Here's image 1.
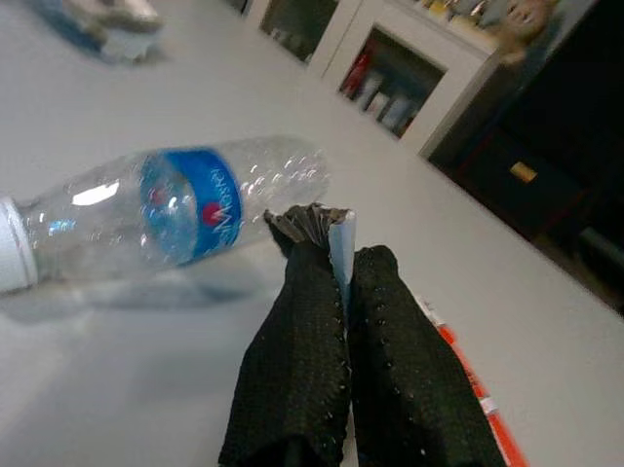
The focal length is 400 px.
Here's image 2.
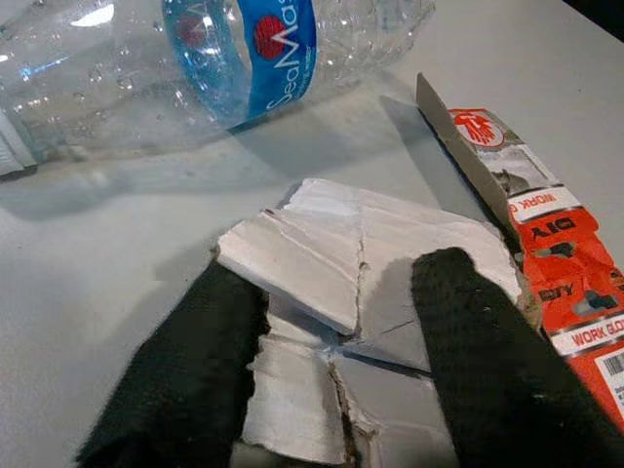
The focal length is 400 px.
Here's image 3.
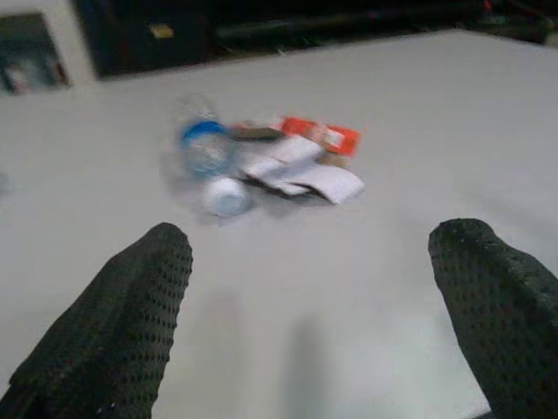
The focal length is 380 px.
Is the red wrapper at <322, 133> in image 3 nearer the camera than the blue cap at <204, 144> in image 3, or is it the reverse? The blue cap.
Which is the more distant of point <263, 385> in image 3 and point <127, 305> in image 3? Point <263, 385> in image 3.
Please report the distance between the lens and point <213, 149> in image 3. Roughly 0.335m.
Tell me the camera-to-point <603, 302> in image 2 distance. Roughly 0.131m.
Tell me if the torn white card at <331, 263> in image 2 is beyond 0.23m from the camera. Nope.
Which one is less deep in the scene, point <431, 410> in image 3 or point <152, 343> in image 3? Point <152, 343> in image 3.
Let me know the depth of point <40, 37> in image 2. Roughly 0.093m.
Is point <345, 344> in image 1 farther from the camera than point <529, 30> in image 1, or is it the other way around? Point <529, 30> in image 1.
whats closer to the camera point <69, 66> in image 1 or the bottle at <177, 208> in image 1 The bottle at <177, 208> in image 1.
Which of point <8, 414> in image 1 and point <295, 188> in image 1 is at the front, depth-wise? Point <8, 414> in image 1.
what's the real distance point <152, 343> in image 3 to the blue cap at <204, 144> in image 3 Roughly 0.278m.
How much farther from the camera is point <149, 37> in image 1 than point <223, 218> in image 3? 0.048m.
